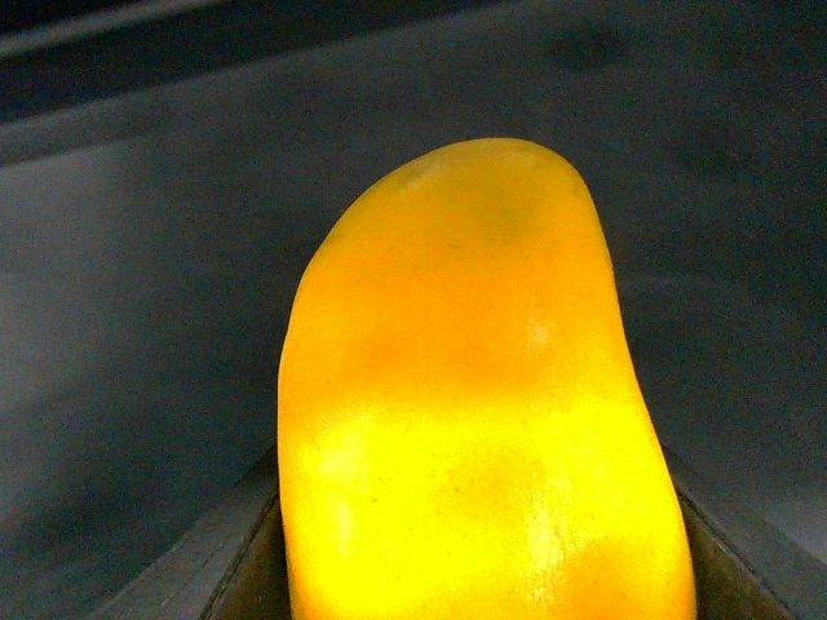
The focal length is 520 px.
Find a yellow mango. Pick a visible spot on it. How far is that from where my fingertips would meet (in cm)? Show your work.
Where the fingertips would meet: at (454, 431), depth: about 10.0 cm
Yellow mango: at (472, 428), depth: about 6.7 cm
Ahead = object depth - fingertip depth = 6.7 - 10.0 = -3.3 cm
Right of the fingertips: about 0.0 cm
Down from the fingertips: about -0.8 cm
Straight-line distance = sqrt(ahead^2 + right^2 + down^2) = sqrt((-3.3)^2 + 0.0^2 + (-0.8)^2) = 3.4 cm
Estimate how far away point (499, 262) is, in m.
0.07
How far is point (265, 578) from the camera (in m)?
0.07
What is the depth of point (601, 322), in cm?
7.5
